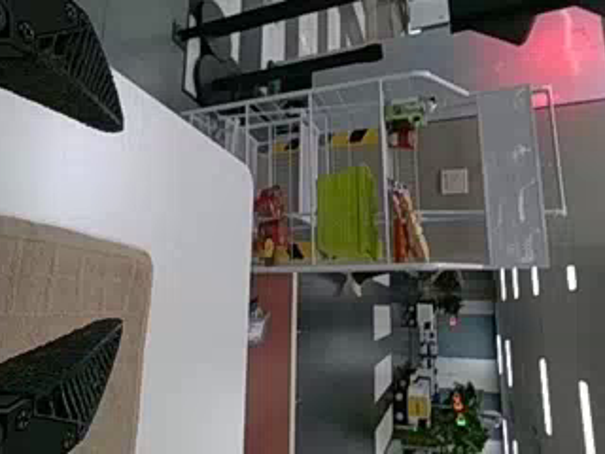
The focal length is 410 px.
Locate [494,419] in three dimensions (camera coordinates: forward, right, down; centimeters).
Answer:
(1094.9, 500.8, 503.4)

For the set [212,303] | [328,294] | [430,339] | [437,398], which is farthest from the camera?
[430,339]

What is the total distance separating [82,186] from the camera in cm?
37.2

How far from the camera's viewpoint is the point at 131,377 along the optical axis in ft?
1.317

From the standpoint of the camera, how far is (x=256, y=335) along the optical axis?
219.4 cm

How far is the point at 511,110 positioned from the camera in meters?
1.619

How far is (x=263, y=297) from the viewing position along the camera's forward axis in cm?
276.0

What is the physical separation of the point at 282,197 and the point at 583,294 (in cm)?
520.0

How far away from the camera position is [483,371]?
11.799 metres

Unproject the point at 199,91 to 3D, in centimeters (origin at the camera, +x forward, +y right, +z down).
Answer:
(202.1, -51.8, -67.8)

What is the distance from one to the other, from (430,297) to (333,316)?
9.422 meters

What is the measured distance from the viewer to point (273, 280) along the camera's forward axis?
290.8 cm

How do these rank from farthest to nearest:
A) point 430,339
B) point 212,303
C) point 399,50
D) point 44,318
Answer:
point 430,339 → point 399,50 → point 212,303 → point 44,318

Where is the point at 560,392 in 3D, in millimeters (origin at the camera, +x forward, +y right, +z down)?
(6544, 3999, 2575)

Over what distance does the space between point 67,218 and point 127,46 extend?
1537mm

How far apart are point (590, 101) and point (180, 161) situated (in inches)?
85.59

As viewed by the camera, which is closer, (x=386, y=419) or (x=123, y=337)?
(x=123, y=337)

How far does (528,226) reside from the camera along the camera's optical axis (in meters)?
1.548

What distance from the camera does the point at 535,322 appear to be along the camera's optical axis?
777.0 cm

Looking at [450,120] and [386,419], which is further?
[386,419]

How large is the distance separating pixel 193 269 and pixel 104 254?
0.536 feet

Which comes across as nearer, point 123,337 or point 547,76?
point 123,337

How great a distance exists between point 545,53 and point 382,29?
636.3 cm
